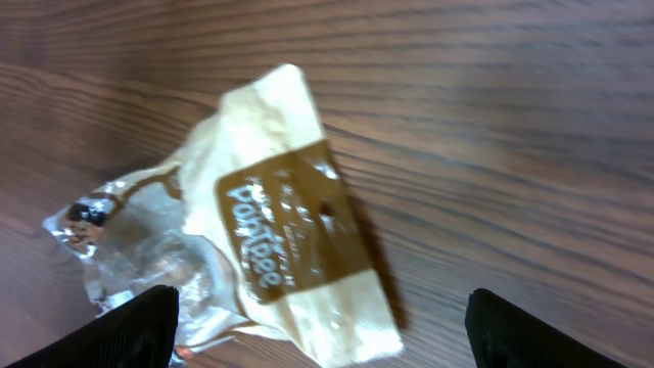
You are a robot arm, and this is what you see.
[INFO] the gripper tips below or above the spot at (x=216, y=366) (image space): Above
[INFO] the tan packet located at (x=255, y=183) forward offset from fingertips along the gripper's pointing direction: 3 in
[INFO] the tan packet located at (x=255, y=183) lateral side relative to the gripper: Left
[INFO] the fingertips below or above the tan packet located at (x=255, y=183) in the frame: Below
